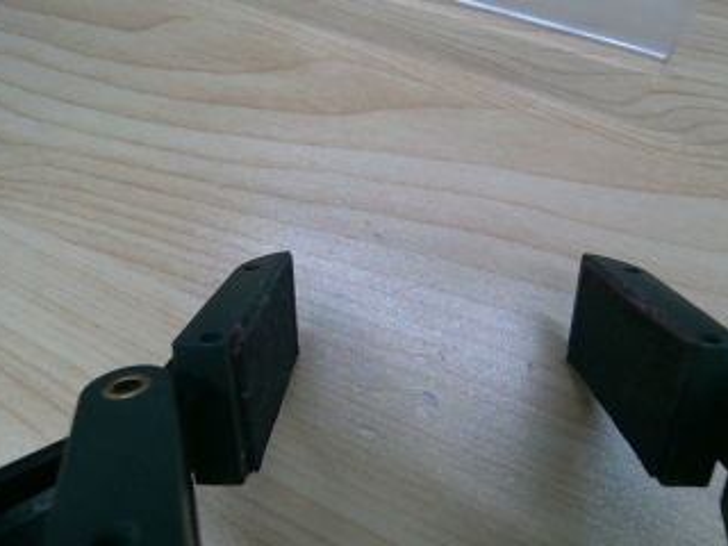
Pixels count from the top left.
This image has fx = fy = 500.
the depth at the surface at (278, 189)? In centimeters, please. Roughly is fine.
13
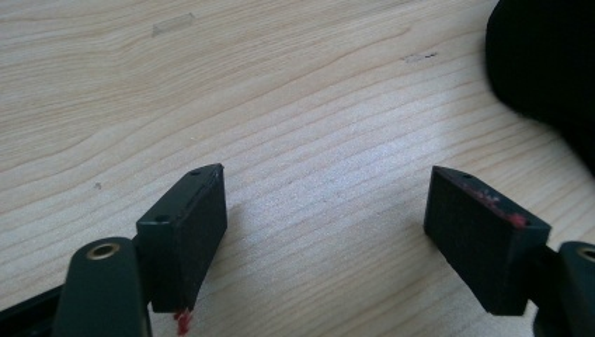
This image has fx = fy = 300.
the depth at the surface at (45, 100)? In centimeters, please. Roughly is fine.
13
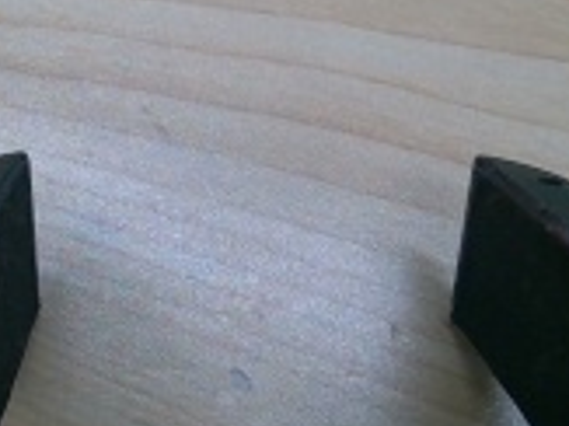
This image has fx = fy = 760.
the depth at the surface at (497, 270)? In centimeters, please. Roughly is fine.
9
